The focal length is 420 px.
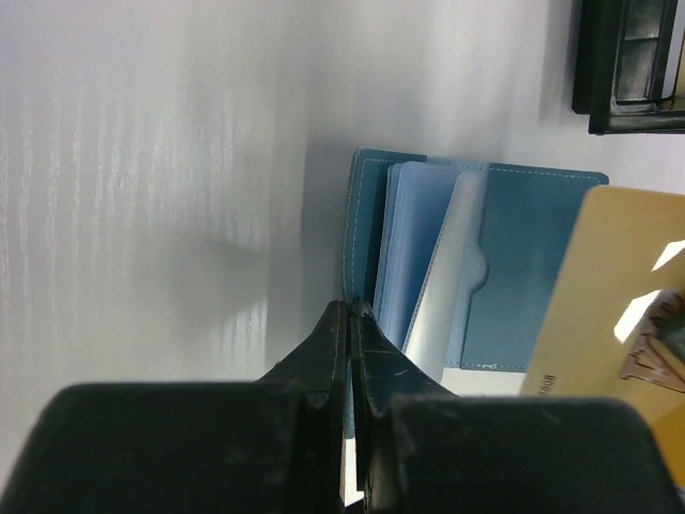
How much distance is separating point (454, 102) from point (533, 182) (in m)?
0.054

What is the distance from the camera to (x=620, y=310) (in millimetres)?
107

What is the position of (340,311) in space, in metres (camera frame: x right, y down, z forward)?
(-0.002, 0.017, 0.130)

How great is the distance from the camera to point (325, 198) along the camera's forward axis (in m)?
0.161

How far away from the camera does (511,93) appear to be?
8.32 inches

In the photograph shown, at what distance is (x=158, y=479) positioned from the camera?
3.0 cm

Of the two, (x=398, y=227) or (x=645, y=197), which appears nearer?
(x=645, y=197)

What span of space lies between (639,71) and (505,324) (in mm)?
145

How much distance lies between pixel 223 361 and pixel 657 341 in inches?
5.25

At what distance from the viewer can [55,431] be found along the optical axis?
3.2 centimetres

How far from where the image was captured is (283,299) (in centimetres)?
16.1

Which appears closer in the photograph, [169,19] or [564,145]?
[169,19]

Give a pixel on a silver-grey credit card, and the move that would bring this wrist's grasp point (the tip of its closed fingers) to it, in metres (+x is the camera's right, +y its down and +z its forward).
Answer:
[442,295], offset (0.038, -0.004, 0.024)

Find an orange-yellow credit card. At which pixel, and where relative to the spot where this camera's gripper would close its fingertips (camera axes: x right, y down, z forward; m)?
[615, 305], offset (0.068, -0.007, -0.042)

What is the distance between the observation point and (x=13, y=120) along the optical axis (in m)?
0.101

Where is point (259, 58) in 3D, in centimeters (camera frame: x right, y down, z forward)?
(-2.8, -6.4, 13.3)

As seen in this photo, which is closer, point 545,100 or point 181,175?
point 181,175

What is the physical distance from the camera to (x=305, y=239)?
160 mm

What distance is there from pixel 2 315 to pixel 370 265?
10.7cm
